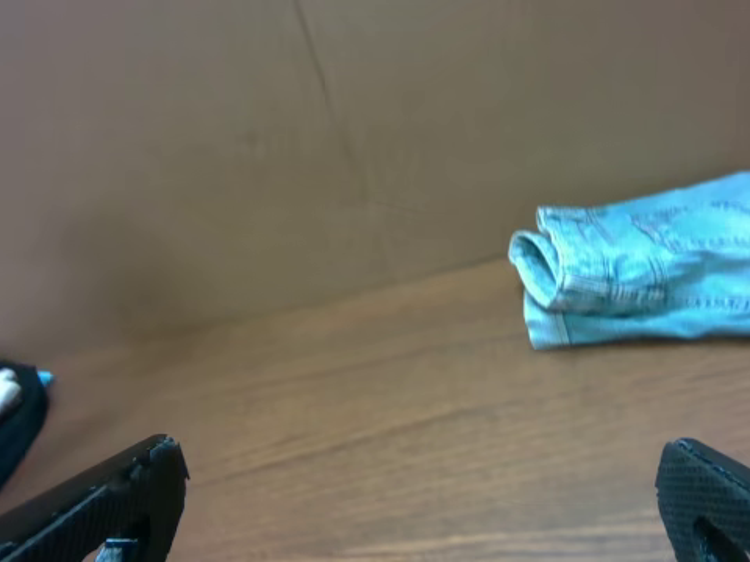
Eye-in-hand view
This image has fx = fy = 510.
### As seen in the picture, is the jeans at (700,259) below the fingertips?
No.

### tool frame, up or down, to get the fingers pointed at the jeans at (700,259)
Down.

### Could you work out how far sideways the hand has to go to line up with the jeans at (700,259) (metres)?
0.238 metres to the right.

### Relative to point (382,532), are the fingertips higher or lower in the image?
Higher.

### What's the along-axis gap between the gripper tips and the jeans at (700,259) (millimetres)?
330 millimetres.

